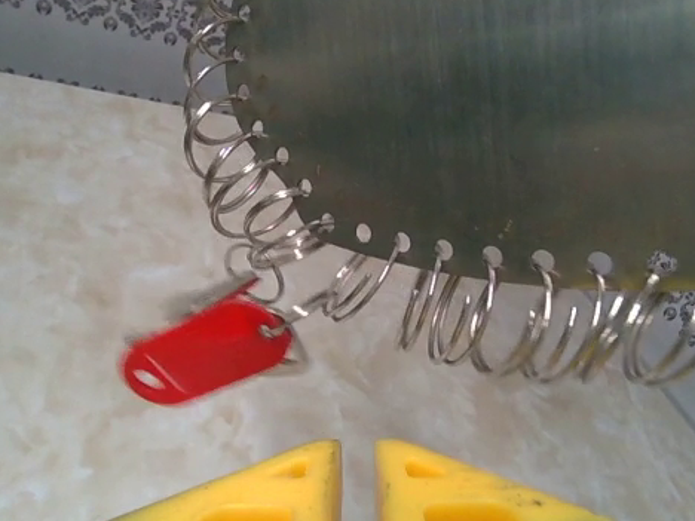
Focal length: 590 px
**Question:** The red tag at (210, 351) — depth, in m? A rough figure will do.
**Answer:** 0.14

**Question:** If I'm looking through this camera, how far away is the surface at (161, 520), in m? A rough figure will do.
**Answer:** 0.07

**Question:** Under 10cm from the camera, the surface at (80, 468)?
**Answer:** No.

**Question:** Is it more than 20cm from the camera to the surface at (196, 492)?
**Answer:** No.

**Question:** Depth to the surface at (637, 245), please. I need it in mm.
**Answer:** 92

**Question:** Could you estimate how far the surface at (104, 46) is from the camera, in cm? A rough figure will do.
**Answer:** 60

